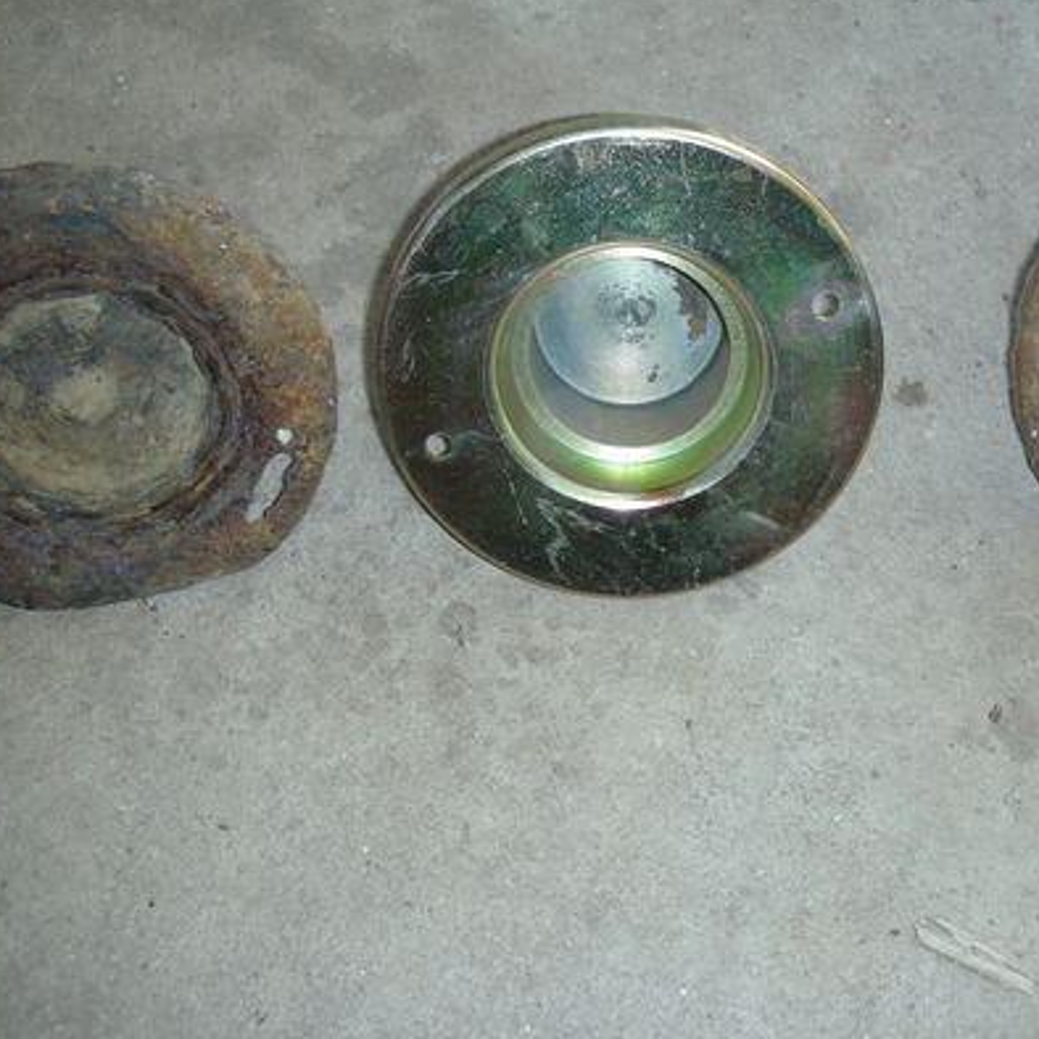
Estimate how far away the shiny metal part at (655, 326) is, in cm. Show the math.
Endpoints: (365, 355), (883, 355)
Physical size: about 16.2 cm
Size in the image = 883 - 365 = 518 px
Focal length: about 1710 px
Depth = focal length * physical size / size in the image = 1710 * 16.2 / 518 = 53.5 cm
